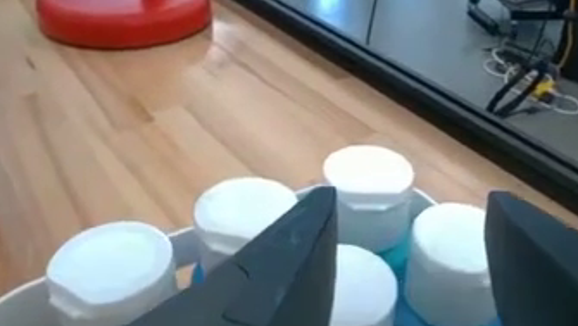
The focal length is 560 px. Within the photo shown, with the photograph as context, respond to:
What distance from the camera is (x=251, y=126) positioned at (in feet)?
1.251

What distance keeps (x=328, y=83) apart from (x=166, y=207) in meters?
0.178

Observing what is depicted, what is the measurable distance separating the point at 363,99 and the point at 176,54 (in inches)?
6.49

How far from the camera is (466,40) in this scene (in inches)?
101.97

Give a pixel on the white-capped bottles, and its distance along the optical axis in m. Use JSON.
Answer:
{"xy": [371, 180], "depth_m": 0.154}

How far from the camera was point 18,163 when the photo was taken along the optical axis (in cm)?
34.9

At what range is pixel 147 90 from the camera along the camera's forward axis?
42.3 cm

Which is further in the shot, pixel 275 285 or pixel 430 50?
pixel 430 50

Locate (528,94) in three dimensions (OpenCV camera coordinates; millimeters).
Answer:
(926, -267, 2050)

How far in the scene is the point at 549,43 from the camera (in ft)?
7.968

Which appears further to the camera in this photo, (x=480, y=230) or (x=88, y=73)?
(x=88, y=73)

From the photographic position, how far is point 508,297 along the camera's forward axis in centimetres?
9.0

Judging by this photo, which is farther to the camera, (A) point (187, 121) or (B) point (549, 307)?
(A) point (187, 121)

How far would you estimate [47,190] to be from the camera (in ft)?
1.073

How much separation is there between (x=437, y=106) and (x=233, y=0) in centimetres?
28.7

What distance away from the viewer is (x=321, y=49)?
1.561 feet

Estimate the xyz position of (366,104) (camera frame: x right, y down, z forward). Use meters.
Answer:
(0.058, -0.043, 0.406)

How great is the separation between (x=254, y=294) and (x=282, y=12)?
0.476 m
